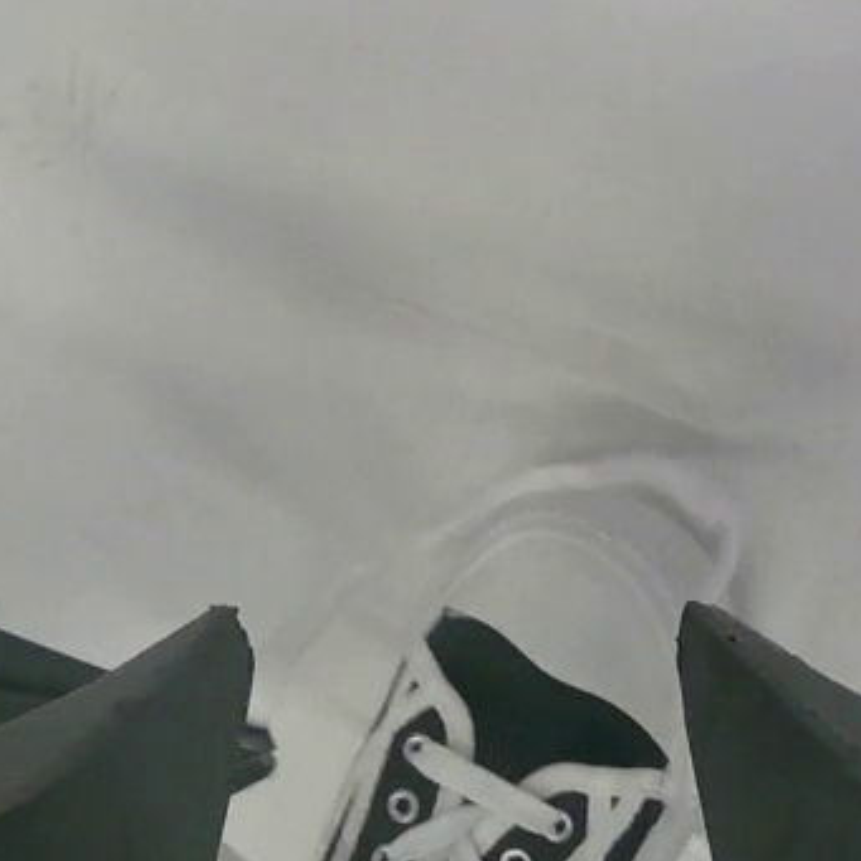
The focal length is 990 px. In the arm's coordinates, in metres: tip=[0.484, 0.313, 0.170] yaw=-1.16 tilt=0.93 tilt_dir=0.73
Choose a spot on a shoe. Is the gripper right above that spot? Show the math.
Shoe: pixel (516, 809)
Spot straight below the gripper: (648, 552)
Error right in the picture ≈ -0.033 m
Error up in the picture ≈ -0.070 m
Picture right, in the arm's axes = (cos(yaw), sin(yaw)) = (cos(-1.16), sin(-1.16)) = (0.399, -0.917)
Picture up, in the arm's axes = (-sin(yaw), cos(yaw)) = (0.917, 0.399)
Move = error right × picture right + error up × picture up = -0.033 × (0.399, -0.917) + (-0.070) × (0.917, 0.399) = (-0.077, 0.002) m
Goal = tip + move = (0.484, 0.313) + (-0.077, 0.002) = (0.407, 0.315) m
Length of the move = √((-0.077)² + 0.002²) = 0.077 m
Lined up (within 0.02 m)? 0.077 ≥ 0.02, so no
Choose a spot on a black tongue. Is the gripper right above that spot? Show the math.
Black tongue: pixel (539, 720)
Spot straight below the gripper: (648, 552)
Error right in the picture ≈ -0.029 m
Error up in the picture ≈ -0.046 m
Picture right, in the arm's axes = (cos(yaw), sin(yaw)) = (cos(-1.16), sin(-1.16)) = (0.399, -0.917)
Picture up, in the arm's axes = (-sin(yaw), cos(yaw)) = (0.917, 0.399)
Move = error right × picture right + error up × picture up = -0.029 × (0.399, -0.917) + (-0.046) × (0.917, 0.399) = (-0.054, 0.008) m
Goal = tip + move = (0.484, 0.313) + (-0.054, 0.008) = (0.430, 0.321) m
Length of the move = √((-0.054)² + 0.008²) = 0.055 m
Lined up (within 0.02 m)? 0.055 ≥ 0.02, so no
